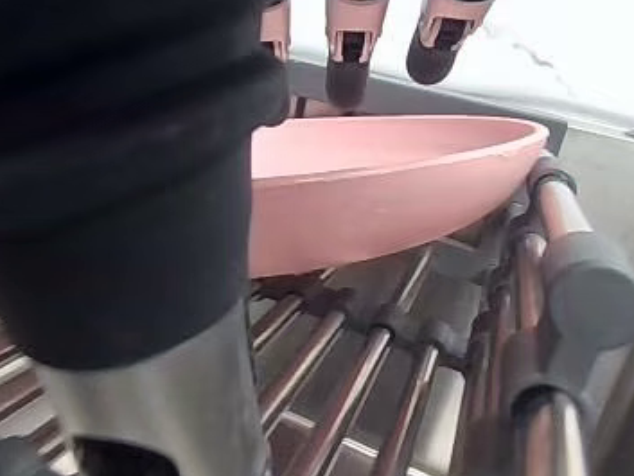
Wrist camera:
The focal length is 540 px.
<question>Give the depth of the spot at x=528, y=15 relative to the camera. (in centimeters) Answer in JSON.</question>
<answer>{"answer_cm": 39.1}</answer>
<question>As seen in the photo, which lies farther from the camera: the spot at x=239, y=211 or the spot at x=624, y=44? Answer in JSON.</question>
<answer>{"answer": "spot at x=624, y=44"}</answer>
<question>How much distance lies between the spot at x=239, y=211 and the spot at x=162, y=378, point to point, in centimeters? Answer in JSON.</question>
<answer>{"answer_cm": 2.1}</answer>
<question>Guess how far the spot at x=162, y=378 is from the lens. (in centimeters) Answer in JSON.</question>
<answer>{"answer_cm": 6.1}</answer>
<question>I want to know how far the spot at x=160, y=403 is from the spot at x=29, y=352. (in centimeters) Answer in JSON.</question>
<answer>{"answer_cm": 1.6}</answer>
